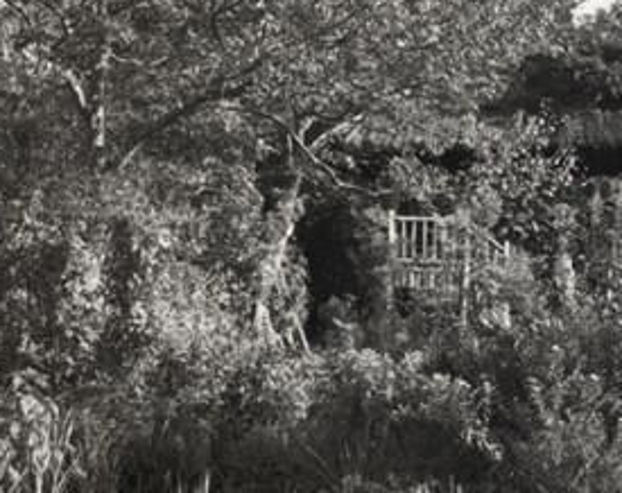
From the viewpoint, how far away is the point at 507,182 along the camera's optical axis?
1331cm

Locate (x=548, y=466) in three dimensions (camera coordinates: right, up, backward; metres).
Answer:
(0.88, -0.82, -5.35)

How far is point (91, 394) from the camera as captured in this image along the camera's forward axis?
7.63 metres

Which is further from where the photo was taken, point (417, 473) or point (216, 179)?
point (216, 179)

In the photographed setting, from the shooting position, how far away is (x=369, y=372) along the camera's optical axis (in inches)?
255

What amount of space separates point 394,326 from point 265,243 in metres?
2.89

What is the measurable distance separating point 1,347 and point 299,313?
325cm

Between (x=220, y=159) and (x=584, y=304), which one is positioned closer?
(x=584, y=304)

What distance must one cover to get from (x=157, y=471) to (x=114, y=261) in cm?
193

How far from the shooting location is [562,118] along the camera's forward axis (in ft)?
60.2

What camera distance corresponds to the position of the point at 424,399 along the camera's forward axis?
20.4 ft

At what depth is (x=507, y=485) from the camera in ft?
19.1

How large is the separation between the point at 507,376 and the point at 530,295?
17.9 inches

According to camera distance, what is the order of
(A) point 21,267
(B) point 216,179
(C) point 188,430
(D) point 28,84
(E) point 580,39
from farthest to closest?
1. (E) point 580,39
2. (B) point 216,179
3. (D) point 28,84
4. (A) point 21,267
5. (C) point 188,430

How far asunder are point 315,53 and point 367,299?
2.80 metres

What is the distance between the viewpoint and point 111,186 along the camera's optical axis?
30.6 feet

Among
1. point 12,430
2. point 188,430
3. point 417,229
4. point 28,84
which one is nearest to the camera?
point 12,430

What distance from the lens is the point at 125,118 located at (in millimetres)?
12742

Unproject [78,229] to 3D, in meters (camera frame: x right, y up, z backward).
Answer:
(-1.44, 0.11, -8.76)

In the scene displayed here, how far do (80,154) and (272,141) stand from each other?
388 centimetres

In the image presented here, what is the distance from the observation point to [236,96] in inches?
487

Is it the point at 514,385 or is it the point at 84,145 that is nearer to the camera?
the point at 514,385

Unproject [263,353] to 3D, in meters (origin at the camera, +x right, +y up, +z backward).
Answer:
(-0.28, -0.63, -8.28)
